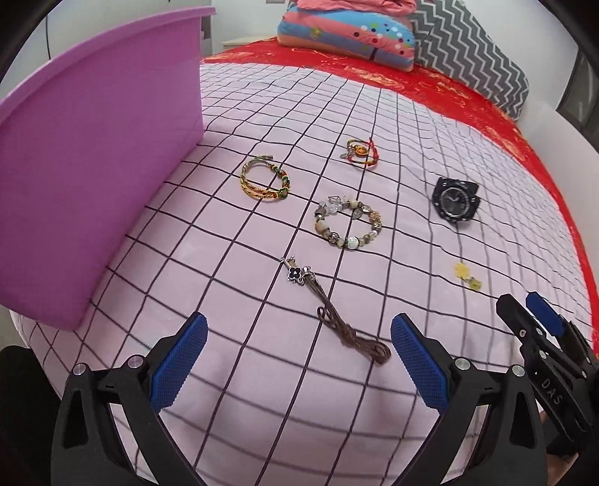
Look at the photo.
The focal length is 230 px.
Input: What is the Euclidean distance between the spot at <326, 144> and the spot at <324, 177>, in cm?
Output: 7.1
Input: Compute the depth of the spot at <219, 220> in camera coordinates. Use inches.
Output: 8.1
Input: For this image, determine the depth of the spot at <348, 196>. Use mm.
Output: 242
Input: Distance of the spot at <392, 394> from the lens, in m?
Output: 0.139
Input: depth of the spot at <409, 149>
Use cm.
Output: 31.8
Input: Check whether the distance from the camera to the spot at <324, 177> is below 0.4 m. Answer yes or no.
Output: Yes.
